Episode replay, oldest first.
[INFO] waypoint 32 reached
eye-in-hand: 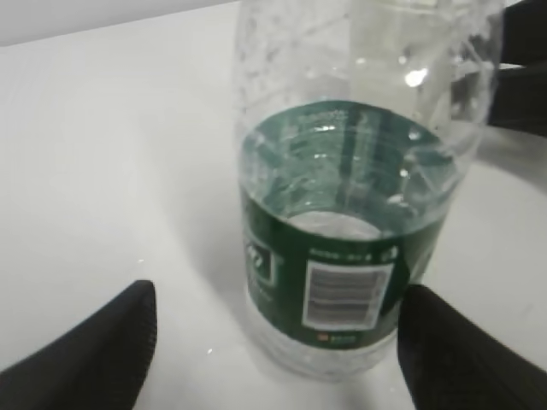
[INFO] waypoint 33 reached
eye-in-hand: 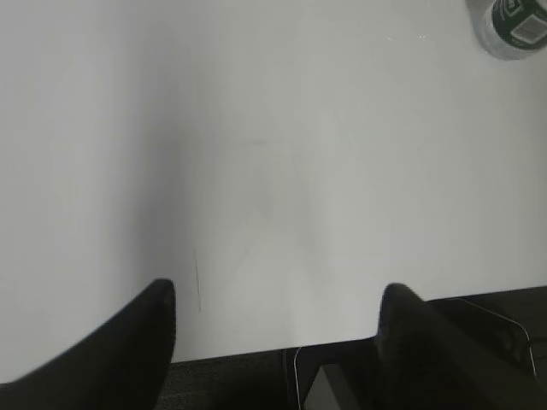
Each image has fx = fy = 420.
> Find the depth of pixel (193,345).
approximately 338 mm
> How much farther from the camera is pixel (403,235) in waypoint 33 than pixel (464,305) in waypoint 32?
183 mm
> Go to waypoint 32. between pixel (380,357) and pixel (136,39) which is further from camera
pixel (136,39)
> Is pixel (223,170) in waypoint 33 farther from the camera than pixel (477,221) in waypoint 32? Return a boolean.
true
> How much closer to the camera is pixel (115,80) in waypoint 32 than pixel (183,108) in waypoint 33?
55 mm
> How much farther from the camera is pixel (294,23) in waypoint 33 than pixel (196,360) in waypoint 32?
230 mm
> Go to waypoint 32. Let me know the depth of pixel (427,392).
approximately 100 mm
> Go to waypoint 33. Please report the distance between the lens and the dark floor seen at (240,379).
approximately 1026 mm
